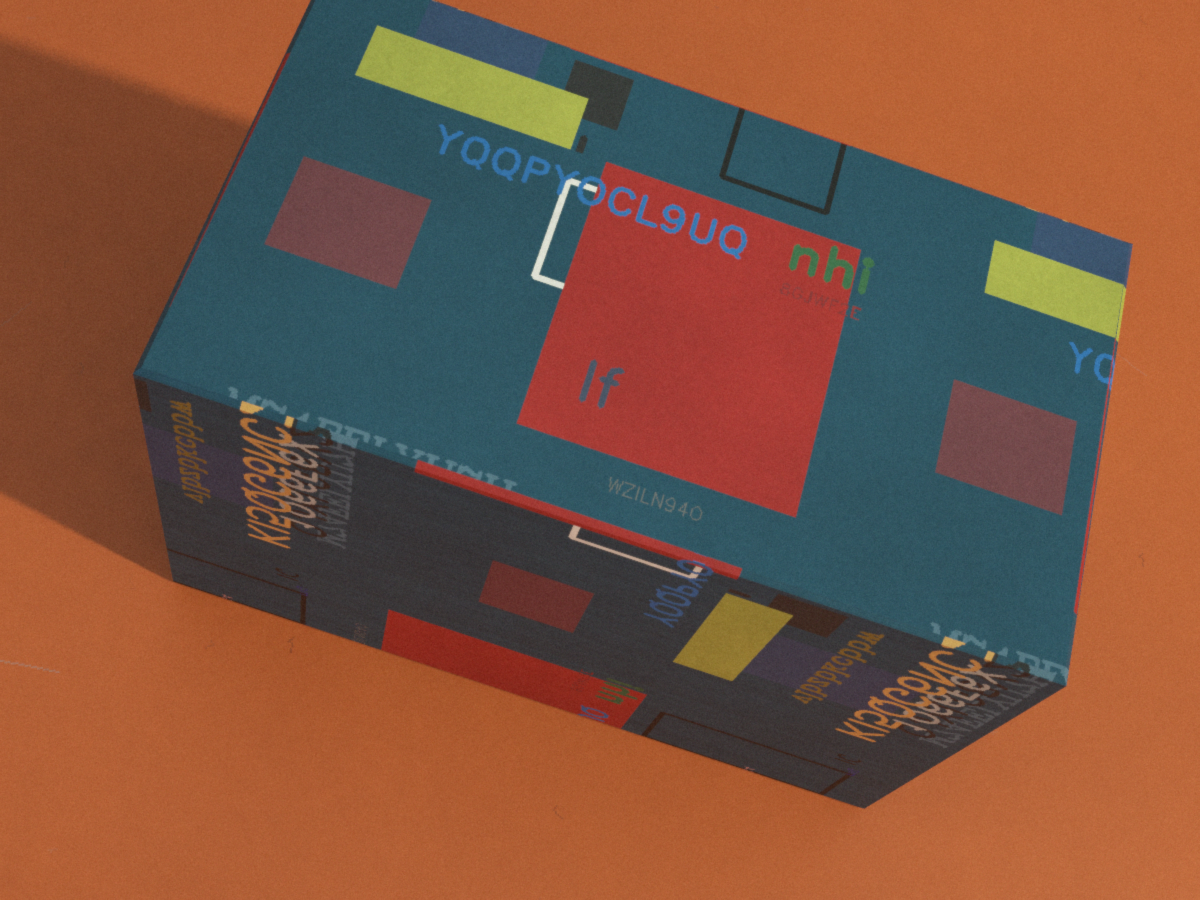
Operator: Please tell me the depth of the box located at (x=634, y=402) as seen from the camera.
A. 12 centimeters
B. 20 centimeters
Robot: B
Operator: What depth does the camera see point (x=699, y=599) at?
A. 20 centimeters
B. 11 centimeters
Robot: A
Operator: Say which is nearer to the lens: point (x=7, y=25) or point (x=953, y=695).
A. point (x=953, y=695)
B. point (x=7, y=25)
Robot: A
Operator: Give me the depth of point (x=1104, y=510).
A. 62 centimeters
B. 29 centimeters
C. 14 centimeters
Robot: B
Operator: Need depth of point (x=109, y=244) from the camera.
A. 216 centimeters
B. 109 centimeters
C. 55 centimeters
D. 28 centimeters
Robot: D
